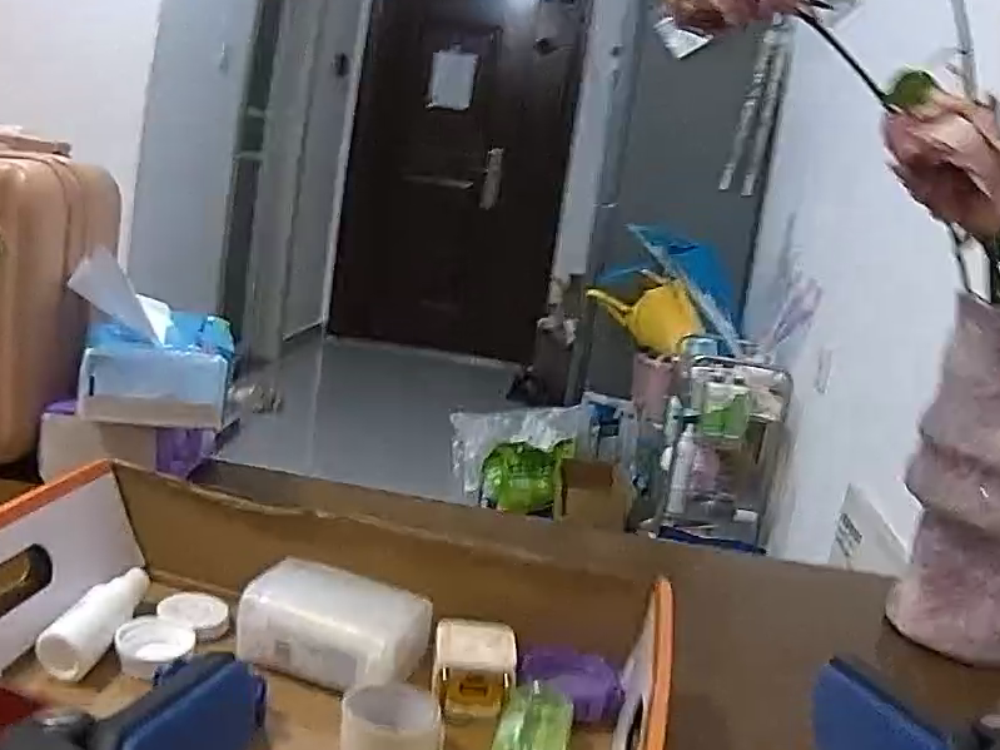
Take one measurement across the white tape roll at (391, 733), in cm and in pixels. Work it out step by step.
Physical size ≈ 4.4 cm
Edge pixels: (339, 733), (443, 733)
Size in pixels = 443 - 339 = 104 px
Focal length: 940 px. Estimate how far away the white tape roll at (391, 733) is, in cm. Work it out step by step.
Depth = focal length × physical size / size in pixels = 940 × 4.4 / 104 = 39.8 cm
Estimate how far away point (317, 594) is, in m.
0.448
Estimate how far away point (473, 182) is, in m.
4.638
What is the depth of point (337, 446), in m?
3.256
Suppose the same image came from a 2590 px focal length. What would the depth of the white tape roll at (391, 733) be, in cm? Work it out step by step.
Depth = focal length × physical size / size in pixels = 2590 × 4.4 / 104 = 109.6 cm
